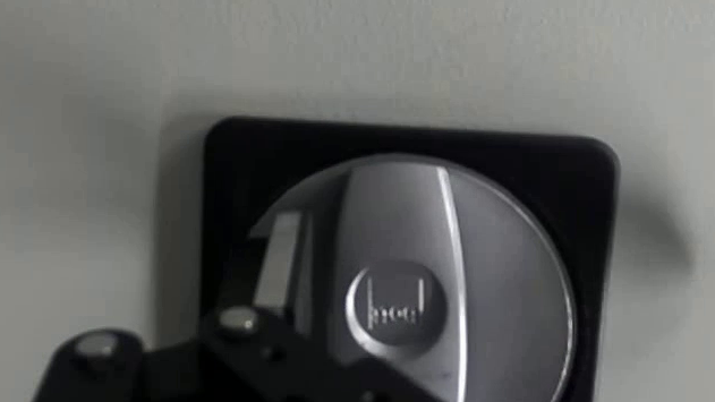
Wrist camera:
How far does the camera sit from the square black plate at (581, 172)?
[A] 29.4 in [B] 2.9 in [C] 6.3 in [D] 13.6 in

C

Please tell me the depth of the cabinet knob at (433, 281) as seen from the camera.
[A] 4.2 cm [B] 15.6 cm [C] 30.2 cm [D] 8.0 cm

B

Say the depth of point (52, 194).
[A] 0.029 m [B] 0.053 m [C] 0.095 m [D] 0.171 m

D

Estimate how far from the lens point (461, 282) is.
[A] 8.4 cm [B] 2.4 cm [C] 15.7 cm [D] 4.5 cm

C

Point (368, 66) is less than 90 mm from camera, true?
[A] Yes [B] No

B

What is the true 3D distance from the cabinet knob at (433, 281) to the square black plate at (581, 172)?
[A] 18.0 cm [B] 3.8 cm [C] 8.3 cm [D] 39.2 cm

B

